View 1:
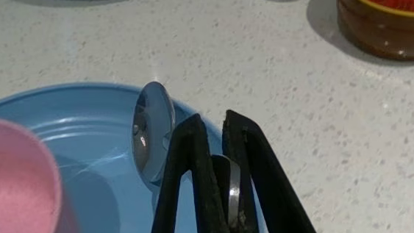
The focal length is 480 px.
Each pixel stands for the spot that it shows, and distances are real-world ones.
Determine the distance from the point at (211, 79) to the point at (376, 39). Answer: 111 millimetres
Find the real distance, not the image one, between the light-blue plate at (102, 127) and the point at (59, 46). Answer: 106 millimetres
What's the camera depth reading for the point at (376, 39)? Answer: 323 millimetres
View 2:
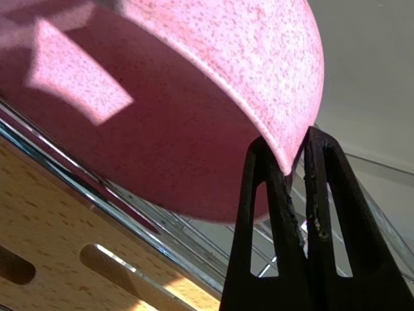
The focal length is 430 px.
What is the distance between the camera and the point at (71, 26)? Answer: 152 millimetres
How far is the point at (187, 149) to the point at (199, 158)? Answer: 6 millimetres
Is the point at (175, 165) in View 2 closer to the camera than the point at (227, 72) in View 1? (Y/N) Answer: Y
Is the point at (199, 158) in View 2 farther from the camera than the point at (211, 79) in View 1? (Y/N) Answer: N
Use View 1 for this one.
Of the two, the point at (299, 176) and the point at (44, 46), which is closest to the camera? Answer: The point at (299, 176)
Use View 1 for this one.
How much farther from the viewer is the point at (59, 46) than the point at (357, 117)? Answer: 60 millimetres
